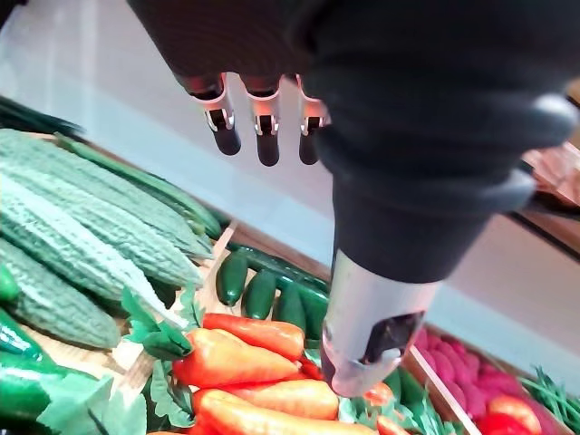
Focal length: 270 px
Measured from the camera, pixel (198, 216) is 51.6 centimeters away.
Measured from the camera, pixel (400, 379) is 45.6 centimeters away.
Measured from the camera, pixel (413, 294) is 8.2 centimeters away.
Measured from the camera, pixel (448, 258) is 7.5 centimeters away.
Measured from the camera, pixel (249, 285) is 51.1 centimeters away.
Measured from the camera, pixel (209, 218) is 54.0 centimeters away.
